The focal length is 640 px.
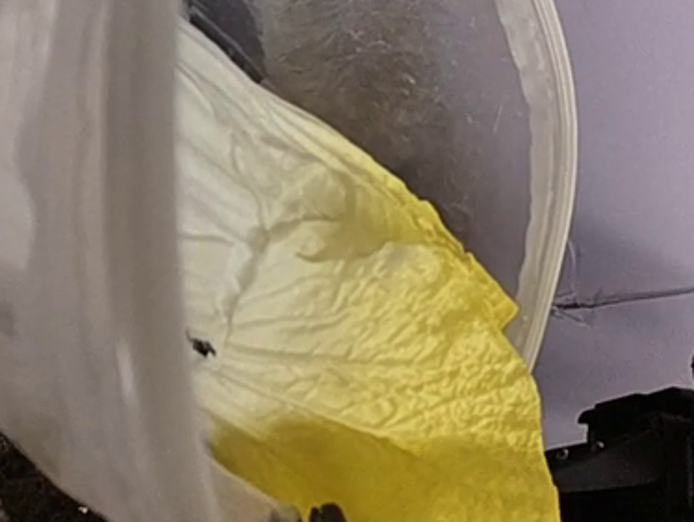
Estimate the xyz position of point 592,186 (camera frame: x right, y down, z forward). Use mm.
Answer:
(305, -86, 747)

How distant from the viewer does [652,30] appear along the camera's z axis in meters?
0.675

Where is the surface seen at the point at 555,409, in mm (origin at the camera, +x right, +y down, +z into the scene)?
(281, 202, 813)

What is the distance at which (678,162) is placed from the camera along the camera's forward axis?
68.8cm

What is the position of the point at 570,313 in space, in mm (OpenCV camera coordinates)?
(287, 70, 785)

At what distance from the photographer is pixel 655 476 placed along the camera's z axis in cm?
21.8

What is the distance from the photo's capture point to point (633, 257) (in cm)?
73.4

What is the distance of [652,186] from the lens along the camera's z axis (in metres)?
0.709

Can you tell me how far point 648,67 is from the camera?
686 mm

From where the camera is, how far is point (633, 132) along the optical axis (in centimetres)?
70.9

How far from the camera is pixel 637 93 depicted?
699 mm

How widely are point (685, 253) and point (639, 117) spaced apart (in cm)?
17.3

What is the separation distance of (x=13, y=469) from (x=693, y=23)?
0.784 meters

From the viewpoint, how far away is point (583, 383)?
790 millimetres
